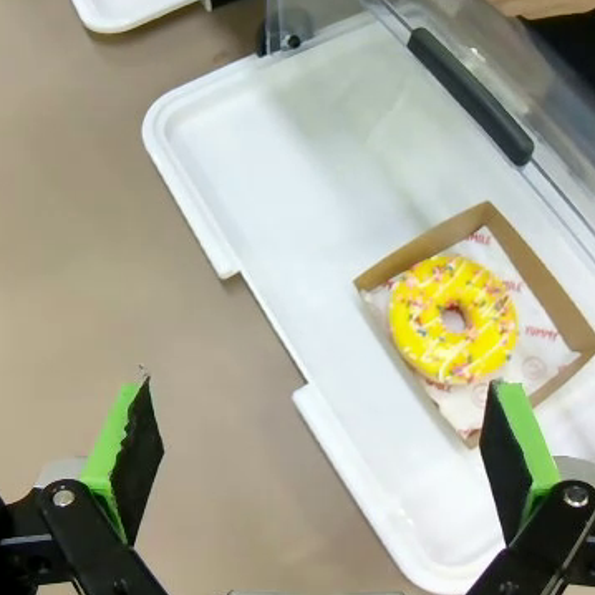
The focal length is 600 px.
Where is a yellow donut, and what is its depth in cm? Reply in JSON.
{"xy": [441, 284], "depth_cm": 41.1}
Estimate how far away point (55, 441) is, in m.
0.395
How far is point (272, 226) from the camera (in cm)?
46.9
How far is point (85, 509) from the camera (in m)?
0.087
